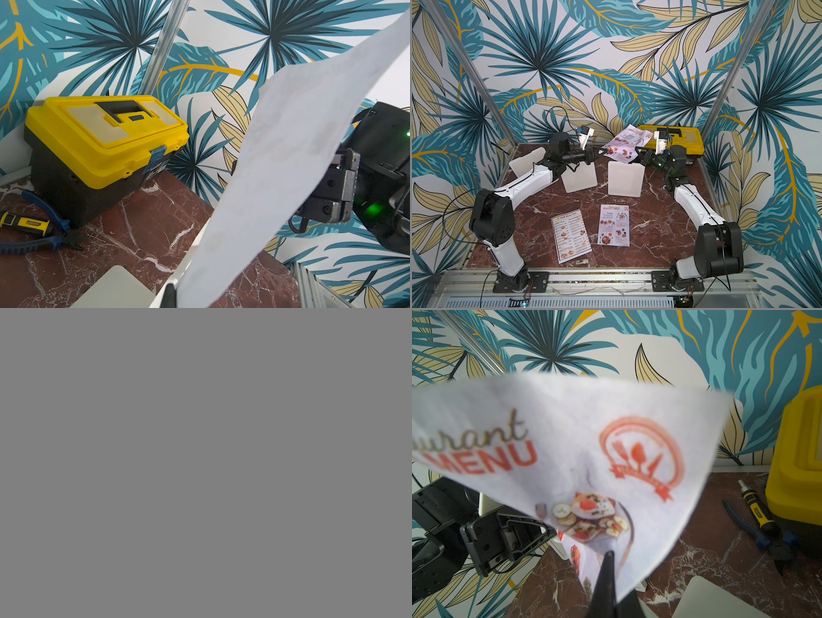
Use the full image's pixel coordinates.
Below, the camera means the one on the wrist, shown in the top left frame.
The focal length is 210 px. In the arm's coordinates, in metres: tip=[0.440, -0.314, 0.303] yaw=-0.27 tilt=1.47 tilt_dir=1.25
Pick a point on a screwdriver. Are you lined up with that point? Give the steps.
Screwdriver: at (16, 220)
Where the gripper would land if it went straight down: (176, 290)
Error right in the picture ≈ -0.161 m
Error up in the picture ≈ 0.188 m
Picture right, in the arm's axes = (cos(yaw), sin(yaw)) = (cos(-0.27), sin(-0.27)) = (0.964, -0.267)
Picture up, in the arm's axes = (-sin(yaw), cos(yaw)) = (0.267, 0.964)
Move = error right × picture right + error up × picture up = -0.161 × (0.964, -0.267) + 0.188 × (0.267, 0.964) = (-0.105, 0.224) m
Goal = tip + move = (0.440, -0.314) + (-0.105, 0.224) = (0.335, -0.090) m
Length of the move = √((-0.105)² + 0.224²) = 0.247 m
Lined up (within 0.02 m)? 0.247 ≥ 0.02, so no
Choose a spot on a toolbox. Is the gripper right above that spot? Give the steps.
Toolbox: at (105, 140)
Where the gripper would land if it went straight down: (176, 290)
Error right in the picture ≈ -0.079 m
Error up in the picture ≈ 0.254 m
Picture right, in the arm's axes = (cos(yaw), sin(yaw)) = (cos(-0.27), sin(-0.27)) = (0.964, -0.267)
Picture up, in the arm's axes = (-sin(yaw), cos(yaw)) = (0.267, 0.964)
Move = error right × picture right + error up × picture up = -0.079 × (0.964, -0.267) + 0.254 × (0.267, 0.964) = (-0.008, 0.266) m
Goal = tip + move = (0.440, -0.314) + (-0.008, 0.266) = (0.432, -0.048) m
Length of the move = √((-0.008)² + 0.266²) = 0.266 m
Lined up (within 0.02 m)? 0.266 ≥ 0.02, so no
